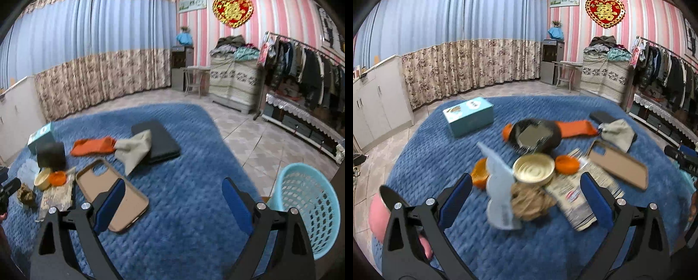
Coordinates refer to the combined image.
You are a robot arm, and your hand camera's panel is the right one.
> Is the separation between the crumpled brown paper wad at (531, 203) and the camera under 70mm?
No
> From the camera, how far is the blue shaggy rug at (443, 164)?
~8.2in
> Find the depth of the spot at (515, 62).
~98.0in
